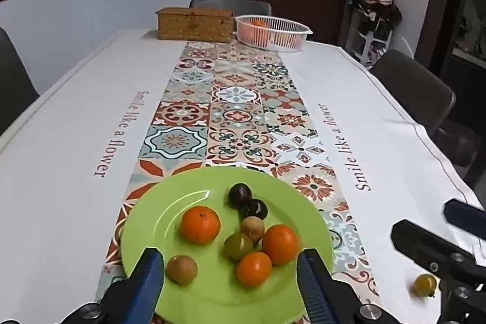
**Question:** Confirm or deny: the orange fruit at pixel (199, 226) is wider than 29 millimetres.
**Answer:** yes

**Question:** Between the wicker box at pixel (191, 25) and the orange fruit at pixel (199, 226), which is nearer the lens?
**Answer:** the orange fruit

